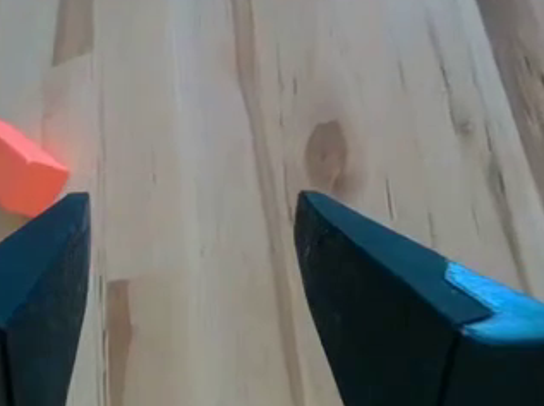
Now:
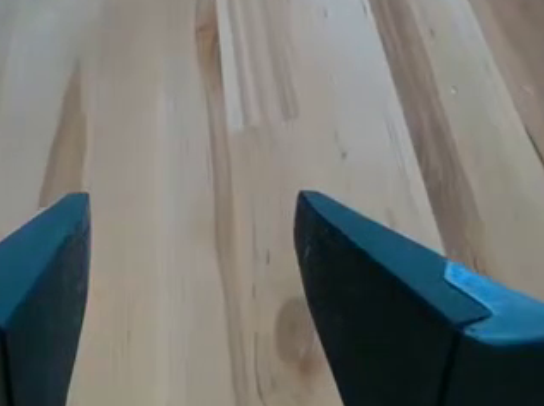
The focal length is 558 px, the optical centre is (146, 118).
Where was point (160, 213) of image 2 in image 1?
[177, 53]
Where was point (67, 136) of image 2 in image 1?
out of view
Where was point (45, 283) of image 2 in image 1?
on the gripper
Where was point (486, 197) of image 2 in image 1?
out of view
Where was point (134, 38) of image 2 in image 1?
out of view
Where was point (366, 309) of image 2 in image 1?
on the gripper
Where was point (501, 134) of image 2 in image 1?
out of view
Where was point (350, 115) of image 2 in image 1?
out of view
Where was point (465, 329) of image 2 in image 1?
on the gripper
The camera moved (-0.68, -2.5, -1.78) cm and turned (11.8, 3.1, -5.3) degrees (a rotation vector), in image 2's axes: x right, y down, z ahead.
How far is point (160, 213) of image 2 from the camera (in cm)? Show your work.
Same point in image 1: (177, 53)
Lens distortion: small
Corrected for the turn = (177, 53) rotated by (-11.8, -3.1, 5.3) degrees = (147, 170)
Parallax in y = 170 − 213 = -43 px
Pixels from centre = 170 − 118 = 52 px
Depth = (focal length × move down − pixels from centre × move ahead) ÷ parallax = (558 × (-2.5) − 52 × (-1.78)) ÷ (-43) = (-1395 − (-92.56)) ÷ (-43) = -1302.44 ÷ (-43) = 30.3 cm
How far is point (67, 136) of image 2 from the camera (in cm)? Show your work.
Same point in image 1: out of view, so can't triangulate
Depth by eye ≈ 36.4 cm
